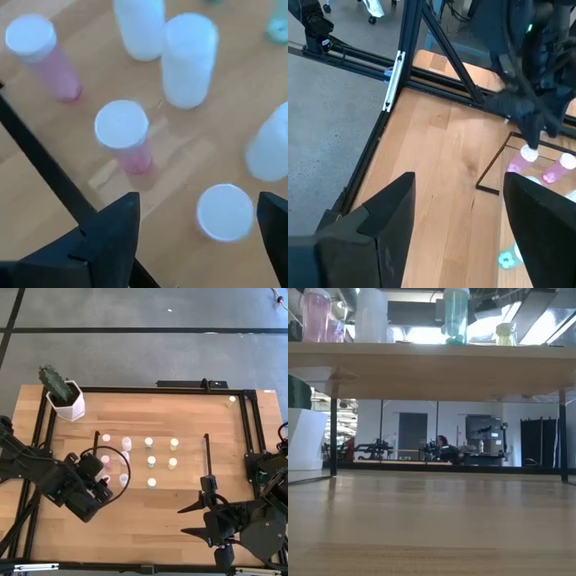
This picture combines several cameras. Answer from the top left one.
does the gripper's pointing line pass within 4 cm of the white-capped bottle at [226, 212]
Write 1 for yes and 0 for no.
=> 1
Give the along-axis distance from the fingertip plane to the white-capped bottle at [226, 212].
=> 1.7 cm
